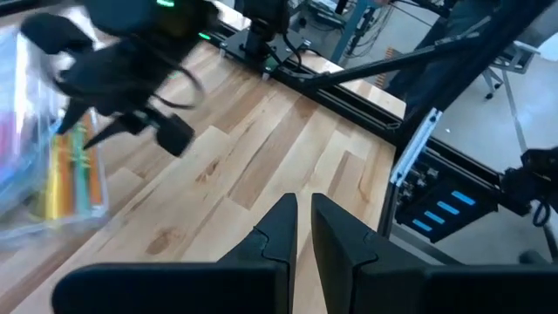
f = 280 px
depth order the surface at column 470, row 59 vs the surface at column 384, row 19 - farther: surface at column 384, row 19
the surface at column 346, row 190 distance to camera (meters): 0.47
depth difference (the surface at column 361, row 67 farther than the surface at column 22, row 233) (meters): 0.22
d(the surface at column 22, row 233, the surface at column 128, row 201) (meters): 0.10
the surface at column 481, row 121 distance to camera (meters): 2.95
